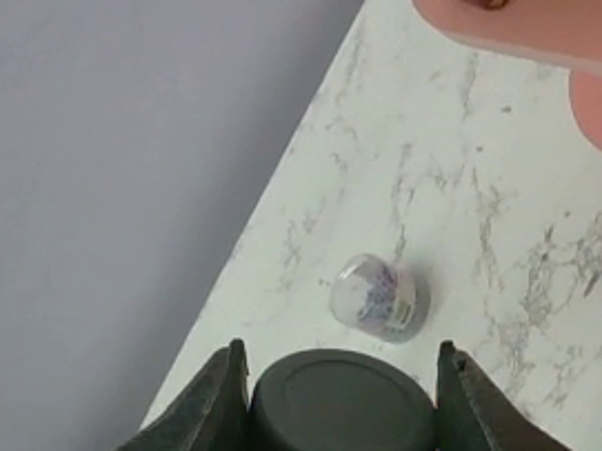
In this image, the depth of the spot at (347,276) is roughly 68 cm.
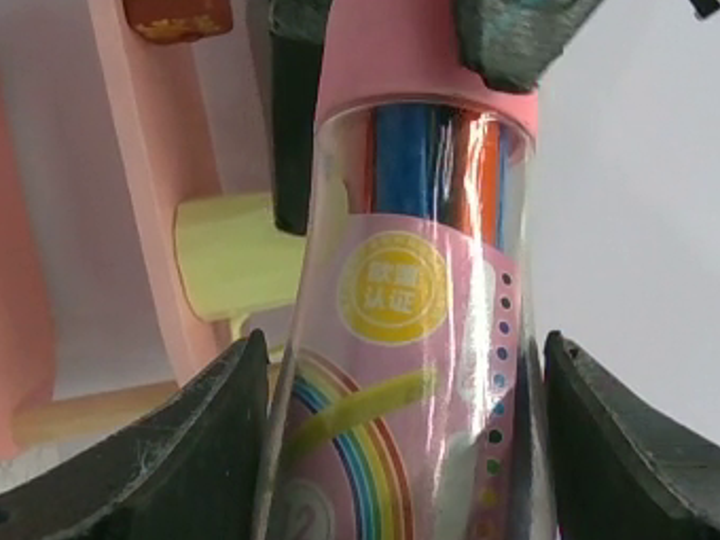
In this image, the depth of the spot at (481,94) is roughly 14 cm.
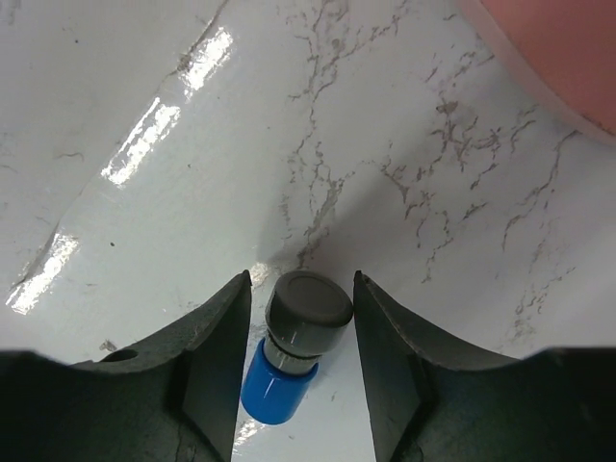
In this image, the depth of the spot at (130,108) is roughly 15 cm.
